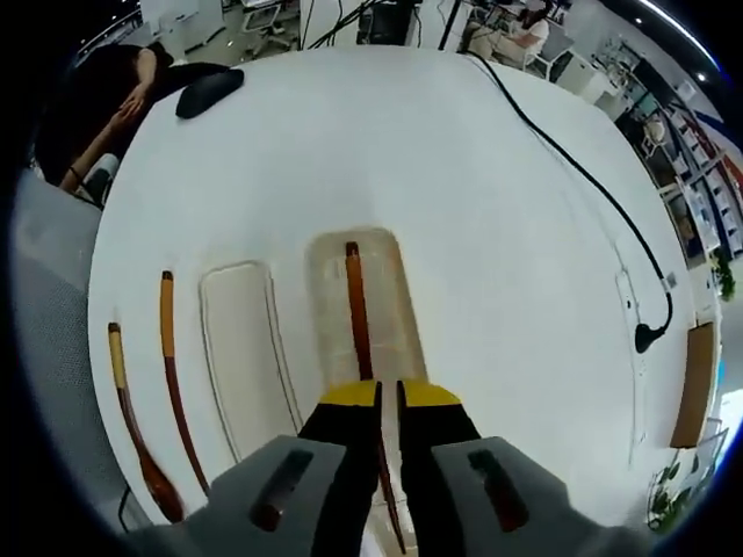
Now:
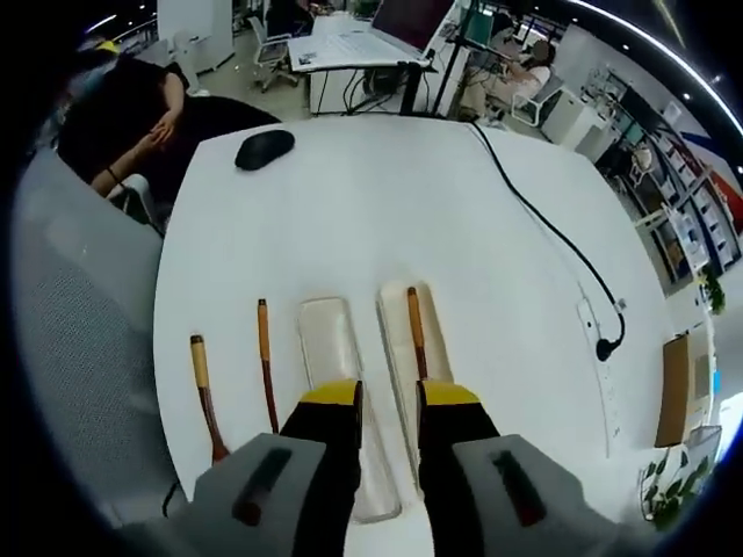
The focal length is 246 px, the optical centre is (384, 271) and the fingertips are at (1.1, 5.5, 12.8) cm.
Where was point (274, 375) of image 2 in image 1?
[179, 375]
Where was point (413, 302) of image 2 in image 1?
[354, 264]
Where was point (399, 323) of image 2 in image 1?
[332, 291]
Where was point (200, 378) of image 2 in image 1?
[118, 376]
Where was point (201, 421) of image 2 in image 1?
[126, 427]
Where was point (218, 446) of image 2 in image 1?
[144, 456]
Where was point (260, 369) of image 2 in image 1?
[164, 368]
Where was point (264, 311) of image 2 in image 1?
[168, 288]
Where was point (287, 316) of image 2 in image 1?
[193, 291]
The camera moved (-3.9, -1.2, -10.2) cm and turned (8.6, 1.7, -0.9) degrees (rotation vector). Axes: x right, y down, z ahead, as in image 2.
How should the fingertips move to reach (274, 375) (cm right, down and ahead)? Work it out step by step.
Same point in image 1: (179, 375)
Lens distortion: too large to triangulate
Depth ≈ 19.7 cm
Right of the camera ≈ -10.2 cm
Down from the camera ≈ 9.7 cm
From the fingertips = (right, down, depth) − fingertips = (-10.2, 9.7, 19.7) − (1.1, 5.5, 12.8) = (-11.3, 4.2, 6.9) cm
If I closed now, would that point be between the fingertips? no
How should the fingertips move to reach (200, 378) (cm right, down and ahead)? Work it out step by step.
Same point in image 1: (118, 376)
Lens distortion: too large to triangulate
Depth ≈ 17.2 cm
Right of the camera ≈ -17.9 cm
Down from the camera ≈ 10.5 cm
From the fingertips = (right, down, depth) − fingertips = (-17.9, 10.5, 17.2) − (1.1, 5.5, 12.8) = (-19.0, 5.0, 4.4) cm
If I closed now, would that point be between the fingertips? no
